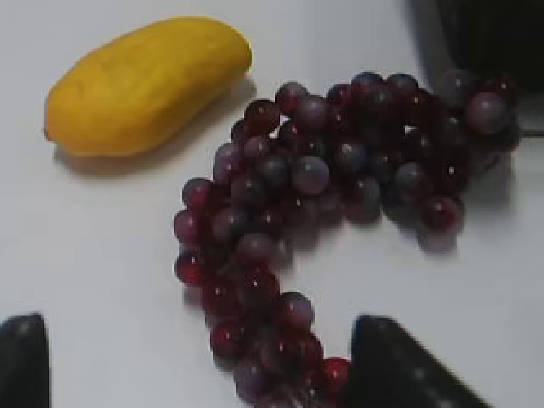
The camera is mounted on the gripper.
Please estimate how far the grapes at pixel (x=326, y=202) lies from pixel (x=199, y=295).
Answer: 7.4 cm.
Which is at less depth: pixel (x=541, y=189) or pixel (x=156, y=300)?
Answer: Pixel (x=156, y=300).
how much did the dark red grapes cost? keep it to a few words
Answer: can't tell from the photo
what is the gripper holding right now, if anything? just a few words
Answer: nothing, jaws are open
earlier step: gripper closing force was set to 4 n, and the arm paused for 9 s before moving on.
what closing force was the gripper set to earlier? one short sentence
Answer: the closing force was set to 4 n.
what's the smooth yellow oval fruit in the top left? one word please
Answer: mango
